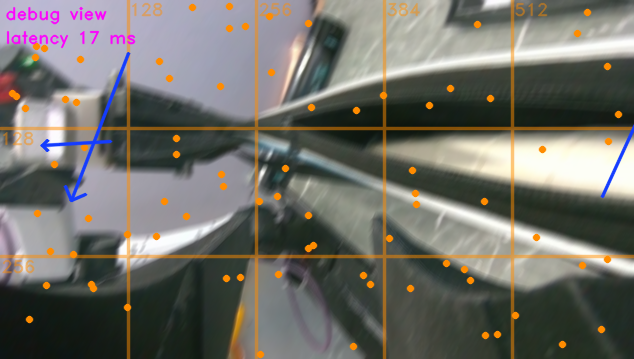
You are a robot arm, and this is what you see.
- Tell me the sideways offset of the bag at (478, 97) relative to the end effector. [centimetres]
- right by 5.4 centimetres
